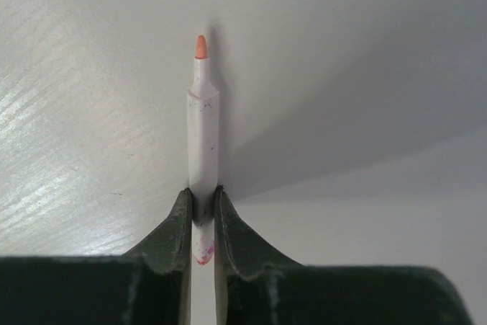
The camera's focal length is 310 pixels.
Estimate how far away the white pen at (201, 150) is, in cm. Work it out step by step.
Physical size ≈ 1.2 cm
Opposite edges: (188, 150), (217, 150)
Apparent size = 217 - 188 = 29 px
Distance = focal length · physical size / apparent size = 310 · 1.2 / 29 = 12.8 cm
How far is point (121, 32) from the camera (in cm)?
11.3
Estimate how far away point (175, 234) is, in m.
0.091
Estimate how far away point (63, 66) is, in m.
0.122
